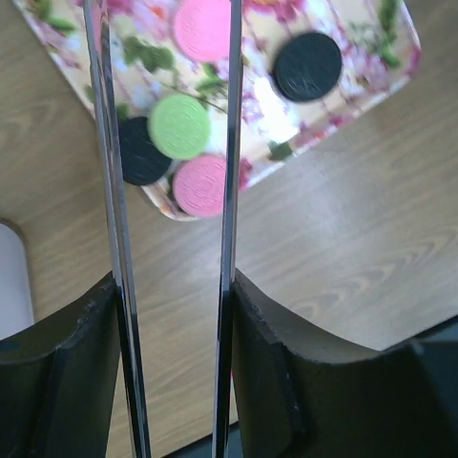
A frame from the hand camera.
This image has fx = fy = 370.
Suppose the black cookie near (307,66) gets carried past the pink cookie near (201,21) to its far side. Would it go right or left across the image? Left
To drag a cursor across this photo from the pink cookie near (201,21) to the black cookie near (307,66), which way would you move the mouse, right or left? Right
